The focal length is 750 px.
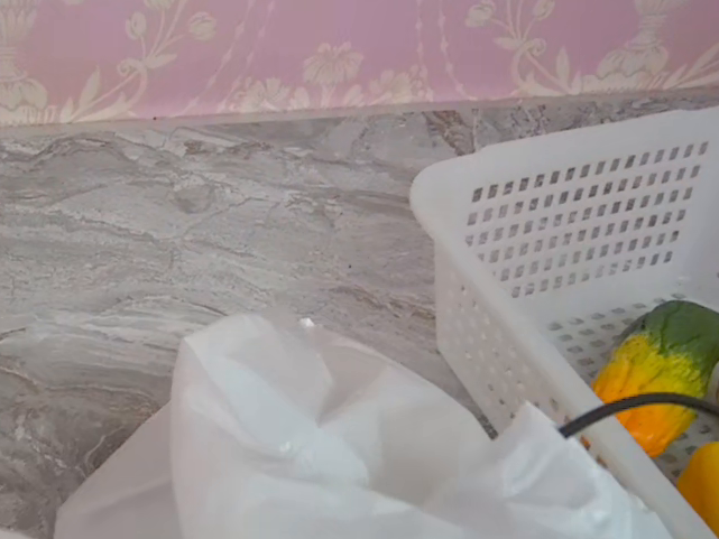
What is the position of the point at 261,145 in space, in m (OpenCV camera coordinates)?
(-0.084, -0.095, 0.632)

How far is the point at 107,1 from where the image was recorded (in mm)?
581

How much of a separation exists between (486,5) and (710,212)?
9.52 inches

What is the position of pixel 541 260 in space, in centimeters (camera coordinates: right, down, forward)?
(10.4, -0.4, 53.3)

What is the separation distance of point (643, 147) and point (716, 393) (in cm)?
14.0

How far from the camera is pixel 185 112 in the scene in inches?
26.28

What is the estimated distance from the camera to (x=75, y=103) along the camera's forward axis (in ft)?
2.050

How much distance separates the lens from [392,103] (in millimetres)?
735

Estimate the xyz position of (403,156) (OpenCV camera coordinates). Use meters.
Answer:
(0.026, -0.085, 0.656)

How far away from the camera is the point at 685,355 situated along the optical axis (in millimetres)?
479

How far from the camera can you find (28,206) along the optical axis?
1.718 ft

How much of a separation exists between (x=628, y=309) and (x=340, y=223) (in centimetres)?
19.2

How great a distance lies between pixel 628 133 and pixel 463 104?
0.794 feet

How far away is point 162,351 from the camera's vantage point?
45.7 centimetres

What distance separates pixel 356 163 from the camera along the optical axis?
638mm

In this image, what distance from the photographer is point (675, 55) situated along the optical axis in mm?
811

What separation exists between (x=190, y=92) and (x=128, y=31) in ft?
0.253
